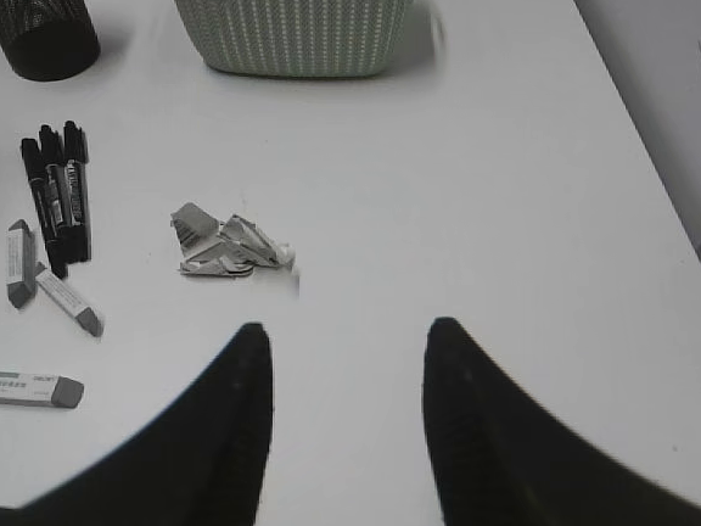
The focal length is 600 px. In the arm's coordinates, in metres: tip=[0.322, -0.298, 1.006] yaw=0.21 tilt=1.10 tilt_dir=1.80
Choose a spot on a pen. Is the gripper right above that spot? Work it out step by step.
Pen: pixel (32, 156)
Where the gripper would land: below the image
Gap right in the image ≈ -0.234 m
Gap up in the image ≈ 0.276 m
Image right, in the arm's axes = (cos(yaw), sin(yaw)) = (cos(0.21), sin(0.21)) = (0.978, 0.208)
Image up, in the arm's axes = (-sin(yaw), cos(yaw)) = (-0.208, 0.978)
Move = gap right · image right + gap up · image up = -0.234 · (0.978, 0.208) + 0.276 · (-0.208, 0.978) = (-0.286, 0.221) m
New position = tip + move = (0.322, -0.298) + (-0.286, 0.221) = (0.036, -0.077) m
Distance to move = √((-0.286)² + 0.221²) = 0.361 m
Lined up (within 0.02 m)? 0.361 ≥ 0.02, so no
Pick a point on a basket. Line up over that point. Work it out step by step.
Basket: pixel (297, 26)
Where the gripper would land: below the image
Gap right in the image ≈ -0.040 m
Gap up in the image ≈ 0.370 m
Image right, in the arm's axes = (cos(yaw), sin(yaw)) = (cos(0.21), sin(0.21)) = (0.978, 0.208)
Image up, in the arm's axes = (-sin(yaw), cos(yaw)) = (-0.208, 0.978)
Move = gap right · image right + gap up · image up = -0.040 · (0.978, 0.208) + 0.370 · (-0.208, 0.978) = (-0.116, 0.354) m
New position = tip + move = (0.322, -0.298) + (-0.116, 0.354) = (0.206, 0.056) m
Distance to move = √((-0.116)² + 0.354²) = 0.373 m
Already lined up (within 0.02 m)? 0.373 ≥ 0.02, so no
